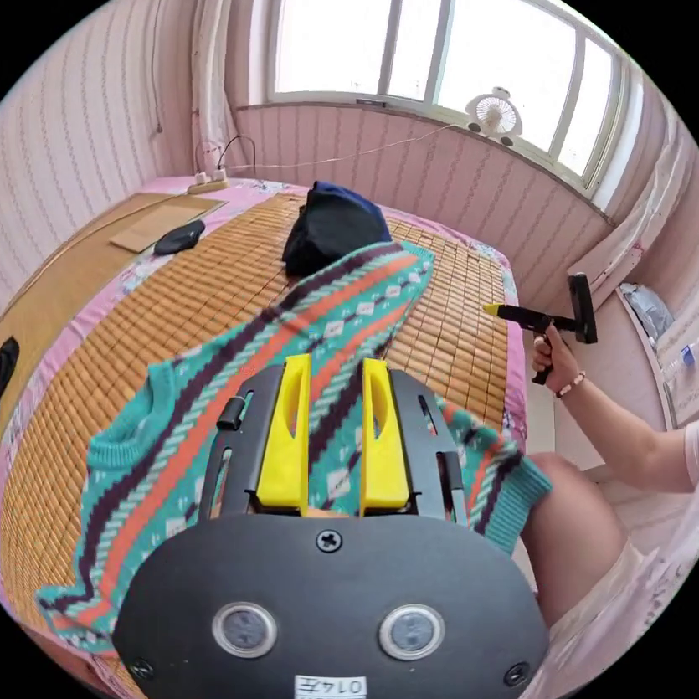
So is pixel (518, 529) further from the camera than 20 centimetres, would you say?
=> Yes.
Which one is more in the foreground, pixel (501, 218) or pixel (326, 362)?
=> Pixel (326, 362).
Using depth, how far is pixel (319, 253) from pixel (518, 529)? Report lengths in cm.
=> About 64.7 centimetres.
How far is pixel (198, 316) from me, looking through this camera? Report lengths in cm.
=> About 42.7 centimetres.
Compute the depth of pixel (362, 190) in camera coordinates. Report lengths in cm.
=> About 132.2 centimetres.
